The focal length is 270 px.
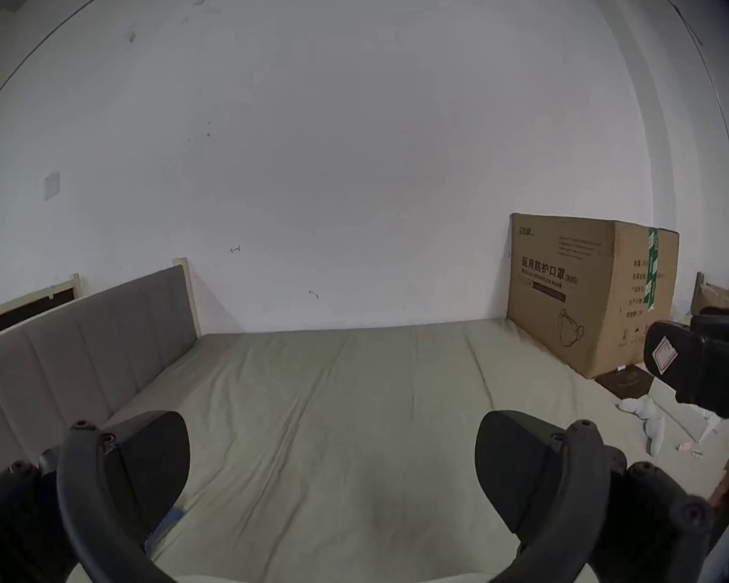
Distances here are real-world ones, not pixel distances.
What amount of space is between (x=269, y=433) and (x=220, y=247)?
2.785ft

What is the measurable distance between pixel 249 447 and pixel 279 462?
87 millimetres

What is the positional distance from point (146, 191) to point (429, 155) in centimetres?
131.9

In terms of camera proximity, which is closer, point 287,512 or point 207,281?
point 287,512

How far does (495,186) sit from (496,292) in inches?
19.25

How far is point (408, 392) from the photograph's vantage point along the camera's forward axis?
0.737m

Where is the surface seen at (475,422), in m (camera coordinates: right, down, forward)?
(0.275, 0.316, 0.588)

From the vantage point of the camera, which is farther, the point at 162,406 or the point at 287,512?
the point at 162,406

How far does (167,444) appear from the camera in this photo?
2.42 inches

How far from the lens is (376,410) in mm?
664

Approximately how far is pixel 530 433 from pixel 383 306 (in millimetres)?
1138

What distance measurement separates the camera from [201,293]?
3.681ft

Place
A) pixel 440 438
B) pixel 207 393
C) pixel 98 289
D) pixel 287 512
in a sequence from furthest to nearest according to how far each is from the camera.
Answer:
1. pixel 98 289
2. pixel 207 393
3. pixel 440 438
4. pixel 287 512

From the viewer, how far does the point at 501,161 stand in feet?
3.488

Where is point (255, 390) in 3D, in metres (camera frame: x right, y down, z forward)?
(-0.318, 0.298, 0.736)

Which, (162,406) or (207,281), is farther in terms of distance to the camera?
(207,281)

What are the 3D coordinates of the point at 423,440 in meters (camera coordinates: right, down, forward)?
(0.138, 0.332, 0.550)

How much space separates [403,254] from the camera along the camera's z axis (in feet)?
3.777

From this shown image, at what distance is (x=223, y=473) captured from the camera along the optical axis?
428mm

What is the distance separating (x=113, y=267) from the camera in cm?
103.8

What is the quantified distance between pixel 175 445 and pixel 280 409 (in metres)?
0.666

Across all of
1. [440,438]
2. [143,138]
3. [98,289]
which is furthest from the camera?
[98,289]

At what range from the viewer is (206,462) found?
44.8 cm
